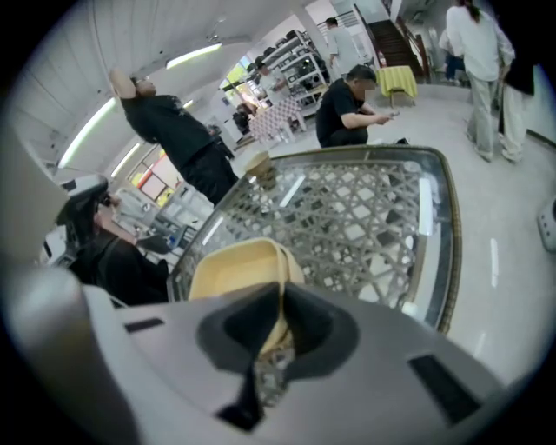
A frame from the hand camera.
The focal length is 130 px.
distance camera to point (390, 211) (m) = 0.165
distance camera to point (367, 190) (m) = 0.207
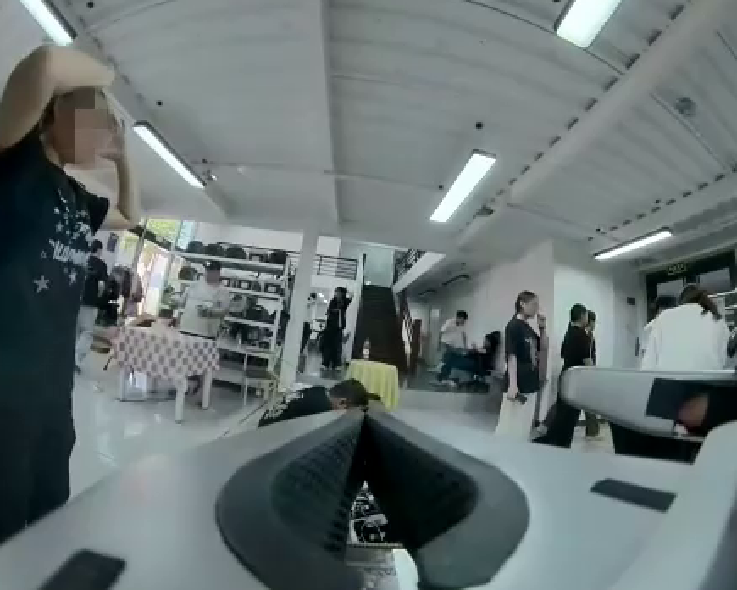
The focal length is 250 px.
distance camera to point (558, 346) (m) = 3.046
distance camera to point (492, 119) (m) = 1.697
